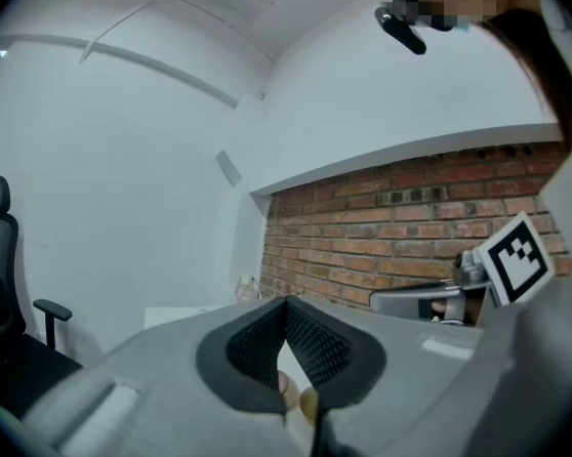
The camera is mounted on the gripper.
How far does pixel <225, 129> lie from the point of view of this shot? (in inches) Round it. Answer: 37
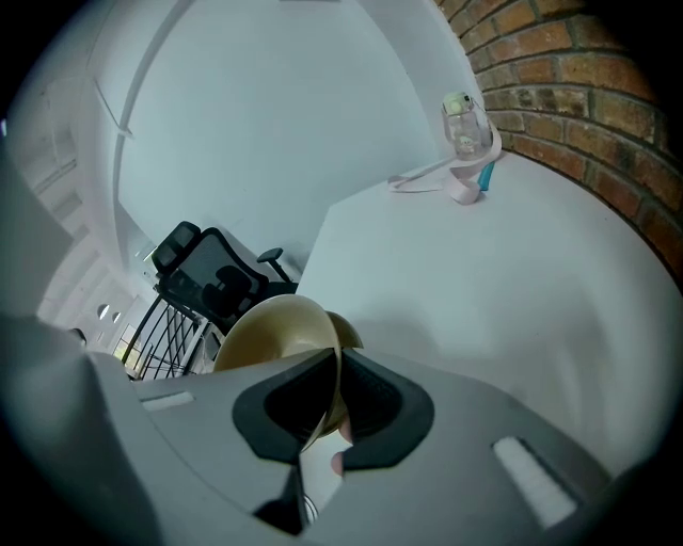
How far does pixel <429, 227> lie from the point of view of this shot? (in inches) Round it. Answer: 9
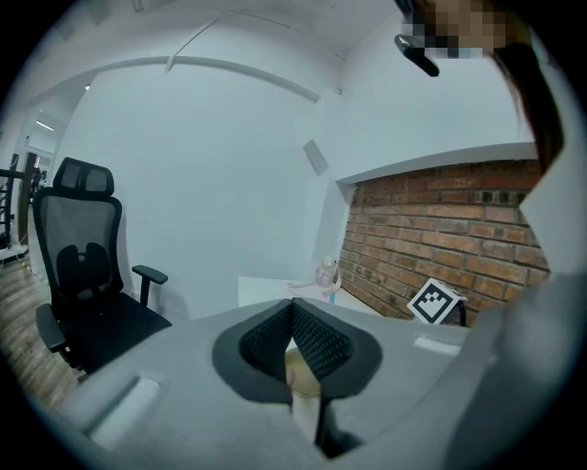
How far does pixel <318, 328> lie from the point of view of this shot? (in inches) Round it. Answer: 3
